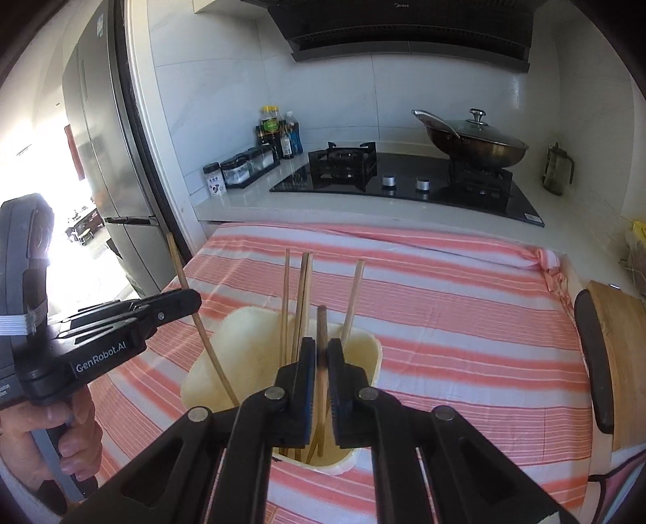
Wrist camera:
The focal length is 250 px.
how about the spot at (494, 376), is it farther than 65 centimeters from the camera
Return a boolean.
false
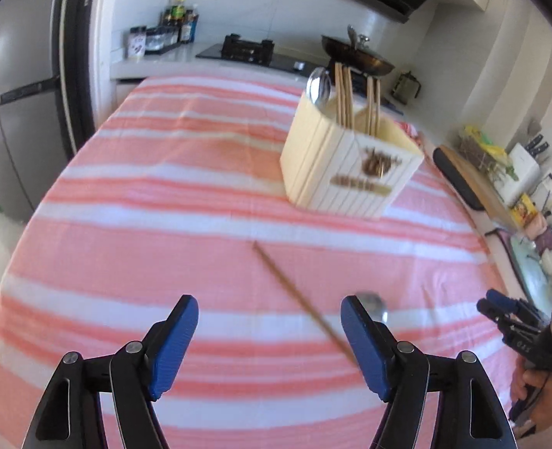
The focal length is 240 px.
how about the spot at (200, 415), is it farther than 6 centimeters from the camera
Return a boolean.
true
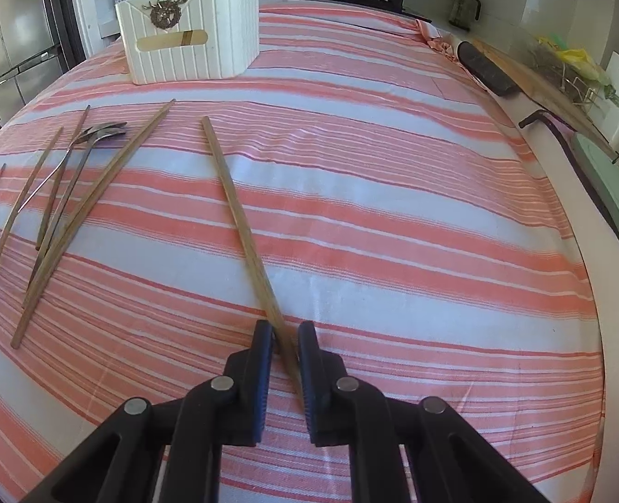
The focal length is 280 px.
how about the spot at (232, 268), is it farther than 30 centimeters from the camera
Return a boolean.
false
